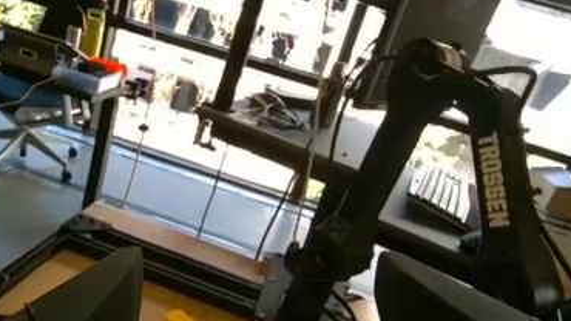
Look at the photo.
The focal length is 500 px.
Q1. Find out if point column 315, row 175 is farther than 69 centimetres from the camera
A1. yes

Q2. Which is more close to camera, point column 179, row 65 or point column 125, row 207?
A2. point column 125, row 207

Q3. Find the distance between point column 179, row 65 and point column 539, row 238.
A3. 312 centimetres

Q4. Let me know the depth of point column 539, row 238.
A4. 52 centimetres

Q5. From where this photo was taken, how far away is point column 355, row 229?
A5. 65 centimetres

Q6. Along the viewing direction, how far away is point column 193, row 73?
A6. 339 centimetres

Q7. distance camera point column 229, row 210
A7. 313 centimetres

